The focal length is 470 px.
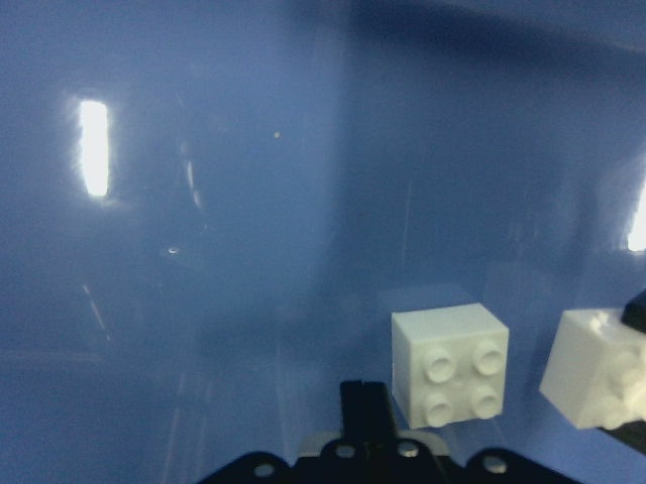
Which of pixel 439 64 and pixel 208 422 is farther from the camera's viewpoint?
pixel 208 422

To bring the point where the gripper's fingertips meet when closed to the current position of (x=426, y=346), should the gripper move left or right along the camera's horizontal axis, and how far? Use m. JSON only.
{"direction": "right", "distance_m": 0.018}

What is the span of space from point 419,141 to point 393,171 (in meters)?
0.012

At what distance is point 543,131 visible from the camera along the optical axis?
15.0cm

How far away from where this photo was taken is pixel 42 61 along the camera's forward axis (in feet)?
0.391

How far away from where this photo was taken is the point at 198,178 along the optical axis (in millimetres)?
135

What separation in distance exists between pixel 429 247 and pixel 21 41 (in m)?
0.128

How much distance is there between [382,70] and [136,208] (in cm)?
8.1

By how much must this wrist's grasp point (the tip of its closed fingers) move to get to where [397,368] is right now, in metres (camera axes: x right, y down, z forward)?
(0.012, -0.015, -0.002)

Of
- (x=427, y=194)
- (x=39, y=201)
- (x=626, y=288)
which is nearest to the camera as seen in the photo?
(x=39, y=201)

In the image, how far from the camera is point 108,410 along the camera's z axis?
15.2 cm

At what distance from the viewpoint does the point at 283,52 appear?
12.9 cm

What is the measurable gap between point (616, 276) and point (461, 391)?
0.253 feet

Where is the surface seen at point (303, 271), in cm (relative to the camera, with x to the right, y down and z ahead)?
(-0.7, 0.9, 14.9)

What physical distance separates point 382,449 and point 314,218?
0.222 feet

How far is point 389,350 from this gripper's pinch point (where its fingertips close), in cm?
2.3

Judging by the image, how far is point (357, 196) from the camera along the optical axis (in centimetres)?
14.5

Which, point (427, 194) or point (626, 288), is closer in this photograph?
point (427, 194)

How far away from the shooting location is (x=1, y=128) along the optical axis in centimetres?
12.2

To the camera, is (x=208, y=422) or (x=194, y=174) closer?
(x=194, y=174)

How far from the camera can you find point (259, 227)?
0.142 meters

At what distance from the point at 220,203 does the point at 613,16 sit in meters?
0.127

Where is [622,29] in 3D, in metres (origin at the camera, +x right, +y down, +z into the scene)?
(0.089, -0.064, 0.139)

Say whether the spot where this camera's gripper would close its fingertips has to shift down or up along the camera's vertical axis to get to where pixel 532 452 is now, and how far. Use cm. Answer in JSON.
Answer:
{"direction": "down", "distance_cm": 2.8}

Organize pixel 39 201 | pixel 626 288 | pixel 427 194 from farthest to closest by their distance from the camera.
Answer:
1. pixel 626 288
2. pixel 427 194
3. pixel 39 201

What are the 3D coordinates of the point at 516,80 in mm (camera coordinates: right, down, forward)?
(58, -50, 143)

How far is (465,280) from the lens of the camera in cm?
16.1
